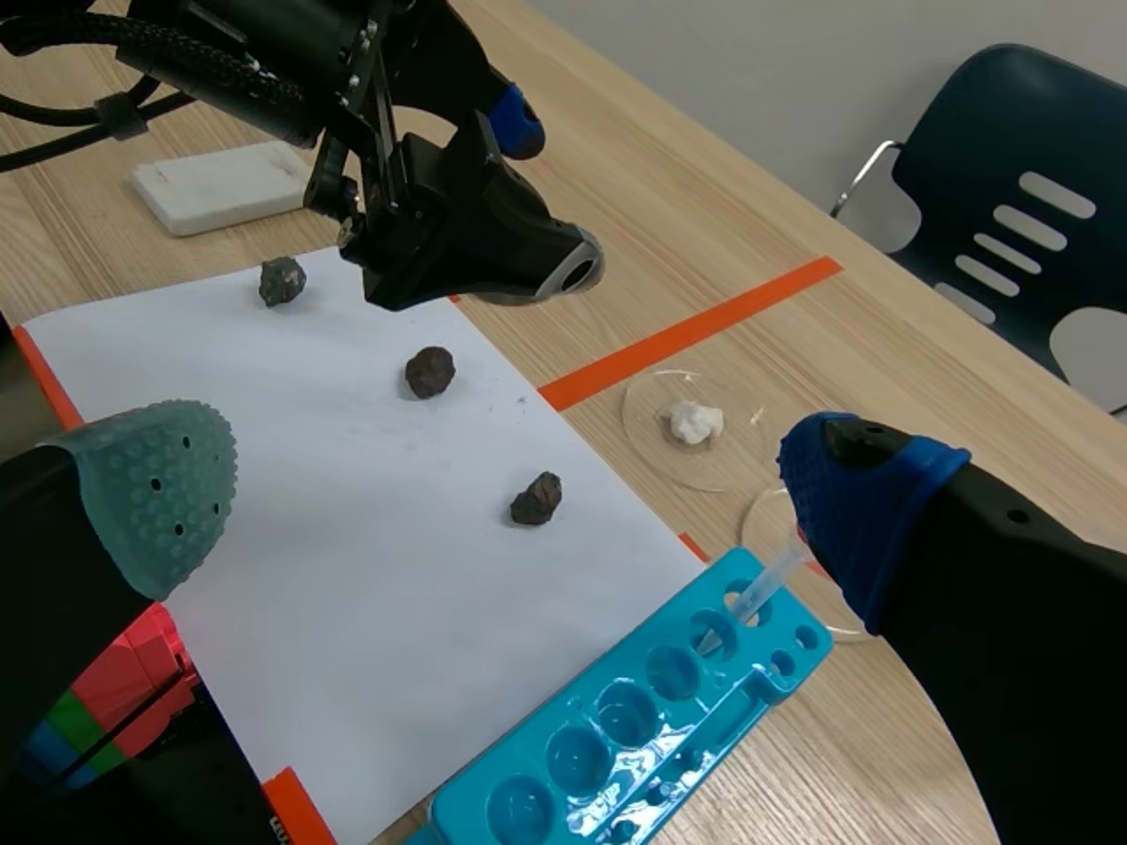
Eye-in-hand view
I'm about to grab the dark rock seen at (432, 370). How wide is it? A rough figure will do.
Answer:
28 mm.
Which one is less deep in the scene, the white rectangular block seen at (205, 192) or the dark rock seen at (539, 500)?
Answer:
The dark rock.
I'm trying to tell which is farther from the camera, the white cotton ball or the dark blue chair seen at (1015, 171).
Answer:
The dark blue chair.
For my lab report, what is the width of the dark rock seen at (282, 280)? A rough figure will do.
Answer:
23 mm.
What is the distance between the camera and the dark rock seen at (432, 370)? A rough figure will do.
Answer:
364 mm.
